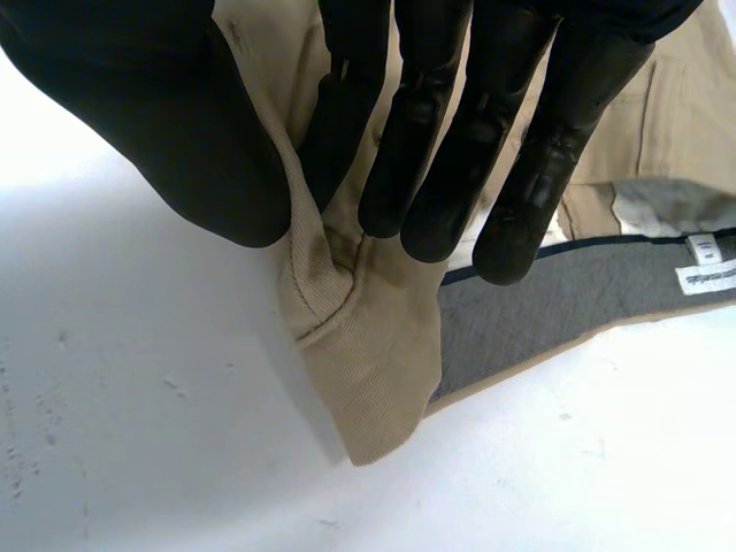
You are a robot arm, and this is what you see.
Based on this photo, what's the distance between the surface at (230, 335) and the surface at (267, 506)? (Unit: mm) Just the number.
53
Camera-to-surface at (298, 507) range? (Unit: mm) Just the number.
139
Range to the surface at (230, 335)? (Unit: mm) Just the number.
143
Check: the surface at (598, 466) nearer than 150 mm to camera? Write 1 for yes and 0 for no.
0
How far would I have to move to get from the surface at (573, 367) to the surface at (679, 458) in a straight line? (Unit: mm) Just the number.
82
